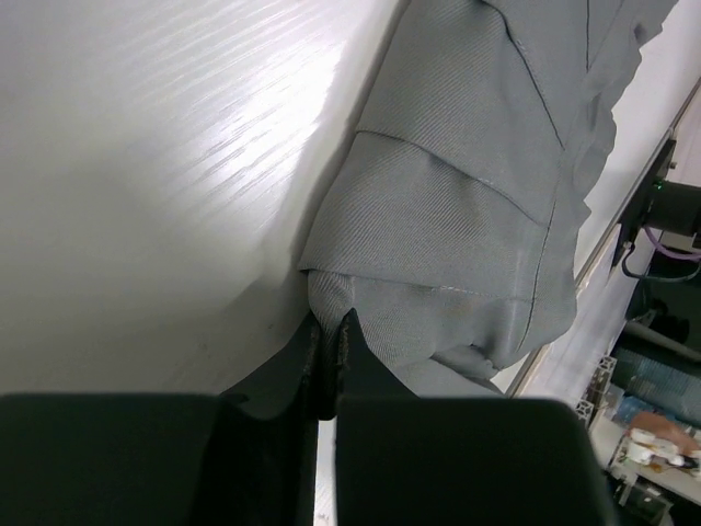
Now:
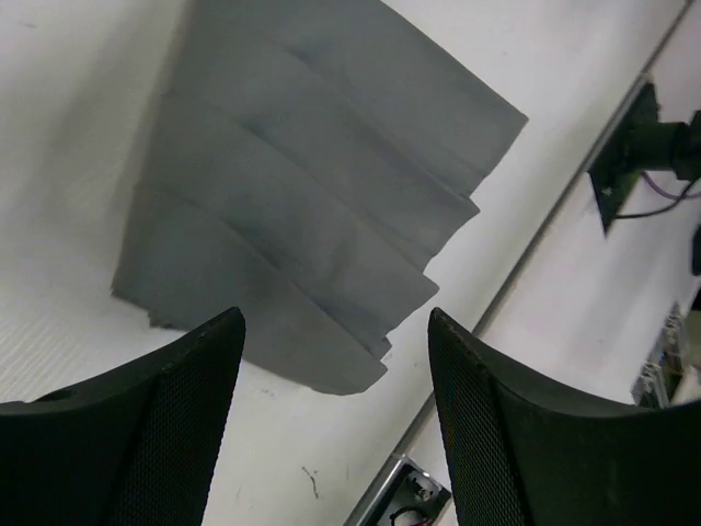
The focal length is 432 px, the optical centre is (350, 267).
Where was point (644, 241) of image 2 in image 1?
[617, 290]
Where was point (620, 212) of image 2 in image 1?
[618, 263]
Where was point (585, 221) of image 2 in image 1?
[601, 273]
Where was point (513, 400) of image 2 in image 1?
on the gripper
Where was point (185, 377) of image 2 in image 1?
on the gripper
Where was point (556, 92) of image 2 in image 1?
[631, 135]
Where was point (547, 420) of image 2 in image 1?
on the gripper
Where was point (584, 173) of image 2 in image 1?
[617, 224]
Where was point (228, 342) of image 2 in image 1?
on the gripper
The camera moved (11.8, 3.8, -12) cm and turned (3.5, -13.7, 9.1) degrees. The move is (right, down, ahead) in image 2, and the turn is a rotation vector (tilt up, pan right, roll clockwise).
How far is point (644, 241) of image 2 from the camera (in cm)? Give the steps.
Match in image 1: (617, 290)
Lens distortion: small
With the camera's turn undone = (617, 290) rotated by (-3.5, 13.7, -9.1) degrees = (792, 263)
Disparity in x = 792 - 644 = 148 px
Pixels from centre = 792 - 350 = 442 px
Depth = (focal length * move right - pixels from centre * move ahead) / disparity = (432 * 11.8 - 442 * (-12)) / 148 = (5097.6 - (-5304)) / 148 = 10401.6 / 148 = 70.3 cm
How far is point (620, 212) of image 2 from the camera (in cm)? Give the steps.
Match in image 1: (618, 263)
Lens distortion: small
With the camera's turn undone = (618, 263) rotated by (-3.5, 13.7, -9.1) degrees = (786, 231)
Disparity in x = 786 - 620 = 166 px
Pixels from centre = 786 - 350 = 436 px
Depth = (focal length * move right - pixels from centre * move ahead) / disparity = (432 * 11.8 - 436 * (-12)) / 166 = (5097.6 - (-5232)) / 166 = 10329.6 / 166 = 62.2 cm
